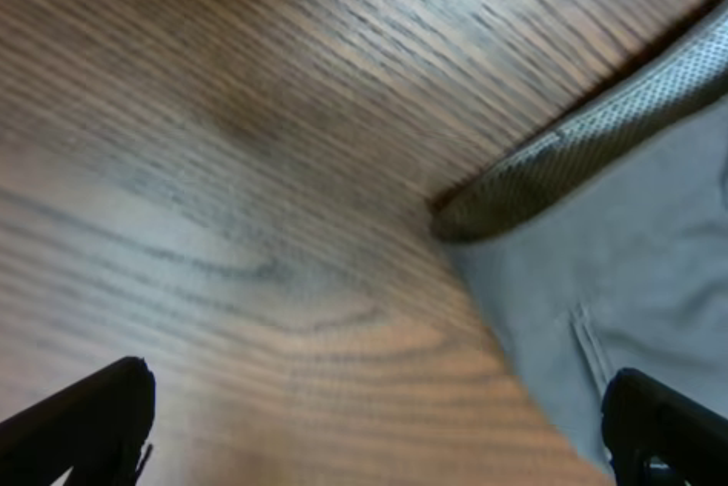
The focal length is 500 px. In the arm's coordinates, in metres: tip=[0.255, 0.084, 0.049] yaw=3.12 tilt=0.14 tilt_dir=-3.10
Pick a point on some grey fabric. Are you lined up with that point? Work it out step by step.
Grey fabric: at (685, 276)
Going straight down, the gripper lands at: (350, 232)
Gap right in the image ≈ 0.120 m
Gap up in the image ≈ -0.025 m
Image right, in the arm's axes = (cos(yaw), sin(yaw)) = (cos(3.12), sin(3.12)) = (-1.000, 0.022)
Image up, in the arm's axes = (-sin(yaw), cos(yaw)) = (-0.022, -1.000)
Move = gap right × image right + gap up × image up = 0.120 × (-1.000, 0.022) + (-0.025) × (-0.022, -1.000) = (-0.119, 0.028) m
Target = tip + move = (0.255, 0.084) + (-0.119, 0.028) = (0.136, 0.112) m
Length of the move = √((-0.119)² + 0.028²) = 0.122 m
Lined up (within 0.02 m)? 0.122 ≥ 0.02, so no
